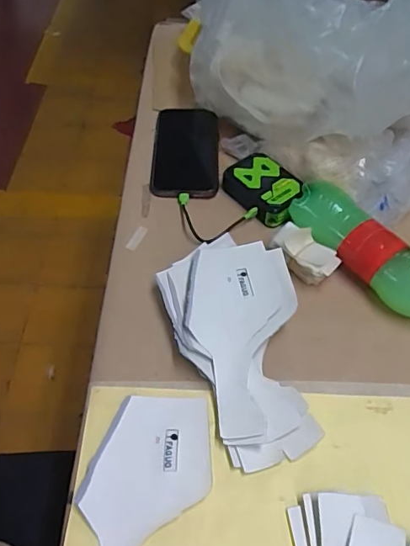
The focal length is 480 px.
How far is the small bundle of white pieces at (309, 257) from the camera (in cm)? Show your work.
Edges: (276, 231), (330, 276)
Physical span ≈ 7.2 cm
Apparent span = √((330 - 276)² + (276 - 231)²) = 70 px
Depth = focal length × physical span / apparent span = 480 × 7.2 / 70 = 49.4 cm
